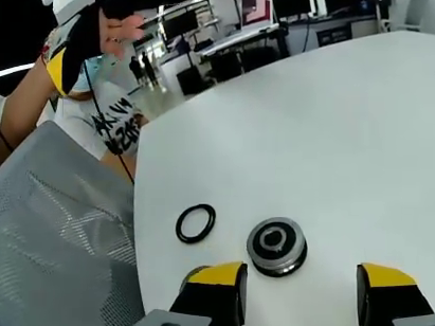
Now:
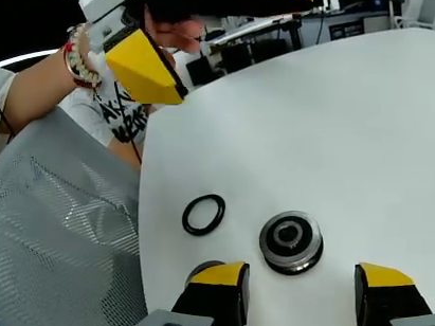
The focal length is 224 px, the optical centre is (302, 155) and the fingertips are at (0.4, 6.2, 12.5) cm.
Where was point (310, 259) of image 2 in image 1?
[295, 262]
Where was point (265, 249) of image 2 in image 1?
[252, 253]
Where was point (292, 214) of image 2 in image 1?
[277, 220]
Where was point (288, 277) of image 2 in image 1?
[275, 279]
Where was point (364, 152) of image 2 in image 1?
[349, 158]
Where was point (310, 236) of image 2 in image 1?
[294, 240]
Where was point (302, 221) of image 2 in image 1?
[286, 226]
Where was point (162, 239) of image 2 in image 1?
[157, 247]
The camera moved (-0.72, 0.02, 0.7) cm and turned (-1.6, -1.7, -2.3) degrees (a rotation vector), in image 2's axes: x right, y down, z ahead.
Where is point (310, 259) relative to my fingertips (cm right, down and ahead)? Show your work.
In image 1: (295, 262)
Lens distortion: too large to triangulate
Depth ≈ 13.2 cm
Right of the camera ≈ 0.5 cm
Down from the camera ≈ 6.7 cm
Offset = (right, down, depth) − fingertips = (0.5, 6.7, 13.2) − (0.4, 6.2, 12.5) = (0.1, 0.5, 0.7) cm
Would closing now pinch that exact spot? maybe
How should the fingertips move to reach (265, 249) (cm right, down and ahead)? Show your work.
In image 1: (252, 253)
Lens distortion: too large to triangulate
Depth ≈ 13.6 cm
Right of the camera ≈ -2.4 cm
Down from the camera ≈ 6.1 cm
Offset = (right, down, depth) − fingertips = (-2.4, 6.1, 13.6) − (0.4, 6.2, 12.5) = (-2.8, -0.1, 1.1) cm
Would closing now pinch that exact spot? maybe
